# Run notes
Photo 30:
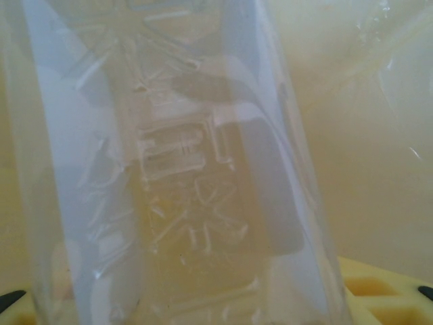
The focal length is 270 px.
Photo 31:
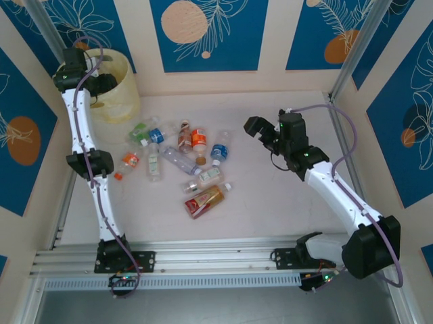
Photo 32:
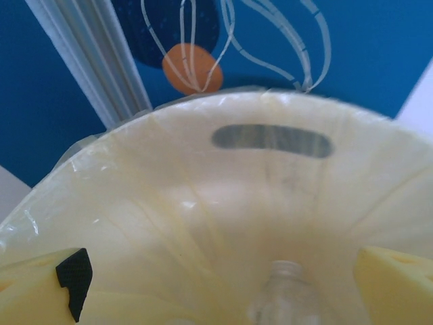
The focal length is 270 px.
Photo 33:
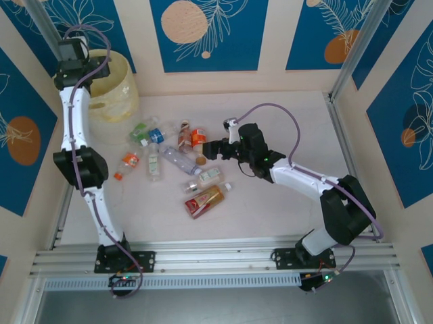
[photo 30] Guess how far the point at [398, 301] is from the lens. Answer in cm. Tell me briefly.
I'd estimate 5.7 cm.

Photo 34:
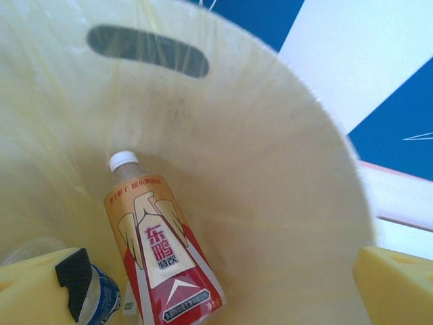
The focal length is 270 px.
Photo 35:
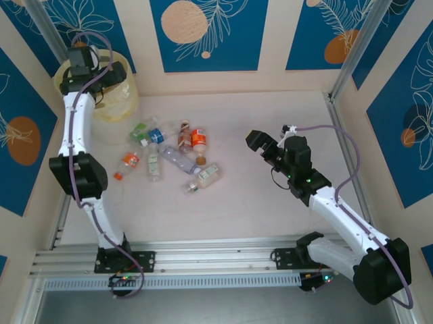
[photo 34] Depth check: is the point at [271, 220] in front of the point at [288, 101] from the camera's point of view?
no

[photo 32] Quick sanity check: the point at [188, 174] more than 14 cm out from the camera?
yes

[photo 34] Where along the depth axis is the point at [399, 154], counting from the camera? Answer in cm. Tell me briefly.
34.1 cm or so.

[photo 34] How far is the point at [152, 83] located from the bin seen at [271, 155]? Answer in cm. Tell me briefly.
About 11.1 cm, straight-line.

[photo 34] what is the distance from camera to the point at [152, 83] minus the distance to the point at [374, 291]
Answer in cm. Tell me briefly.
Approximately 13.3 cm.

